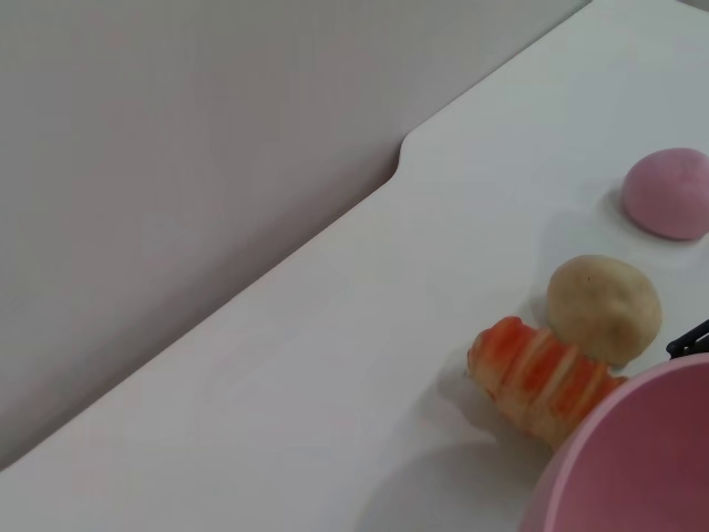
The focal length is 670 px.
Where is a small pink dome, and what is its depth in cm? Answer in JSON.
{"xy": [667, 191], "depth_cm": 44.8}
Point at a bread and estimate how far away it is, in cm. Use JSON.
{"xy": [542, 371], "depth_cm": 32.5}
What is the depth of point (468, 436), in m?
0.36
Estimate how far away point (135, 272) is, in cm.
37.4
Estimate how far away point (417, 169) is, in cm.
51.1
